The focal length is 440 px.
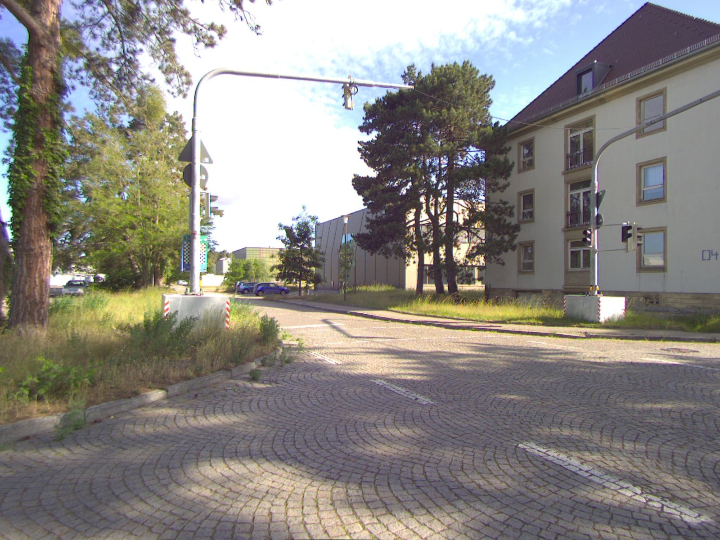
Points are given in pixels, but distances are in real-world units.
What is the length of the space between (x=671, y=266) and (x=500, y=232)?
477 inches

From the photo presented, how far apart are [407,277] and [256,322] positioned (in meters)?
37.2

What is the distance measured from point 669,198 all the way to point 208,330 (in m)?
24.2

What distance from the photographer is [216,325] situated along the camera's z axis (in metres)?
9.25

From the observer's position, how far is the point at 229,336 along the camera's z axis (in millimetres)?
7393

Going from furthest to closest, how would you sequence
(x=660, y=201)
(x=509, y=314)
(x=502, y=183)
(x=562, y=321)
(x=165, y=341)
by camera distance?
(x=502, y=183), (x=660, y=201), (x=509, y=314), (x=562, y=321), (x=165, y=341)

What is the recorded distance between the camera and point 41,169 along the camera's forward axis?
837 cm

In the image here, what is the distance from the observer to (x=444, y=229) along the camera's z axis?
28.5 metres

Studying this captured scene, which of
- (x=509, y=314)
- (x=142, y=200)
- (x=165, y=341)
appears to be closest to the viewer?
(x=165, y=341)

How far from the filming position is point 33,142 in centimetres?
825

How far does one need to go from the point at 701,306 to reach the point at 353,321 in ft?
52.6

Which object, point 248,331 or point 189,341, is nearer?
point 189,341

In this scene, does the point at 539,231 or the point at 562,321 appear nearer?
the point at 562,321

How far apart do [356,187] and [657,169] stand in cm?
1842

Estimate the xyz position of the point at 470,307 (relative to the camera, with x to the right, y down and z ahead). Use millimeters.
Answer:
(4665, 1521, 19150)

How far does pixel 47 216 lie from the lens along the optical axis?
8.54 metres

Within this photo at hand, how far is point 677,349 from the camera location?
10275mm

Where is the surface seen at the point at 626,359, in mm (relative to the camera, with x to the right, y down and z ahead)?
(5010, 1631, 8649)

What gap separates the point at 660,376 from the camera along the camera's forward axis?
708 cm

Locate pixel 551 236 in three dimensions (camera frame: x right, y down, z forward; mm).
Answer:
(12486, -2090, 29672)

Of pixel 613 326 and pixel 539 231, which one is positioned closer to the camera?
pixel 613 326

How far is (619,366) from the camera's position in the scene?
26.2ft

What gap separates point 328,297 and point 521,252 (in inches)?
567
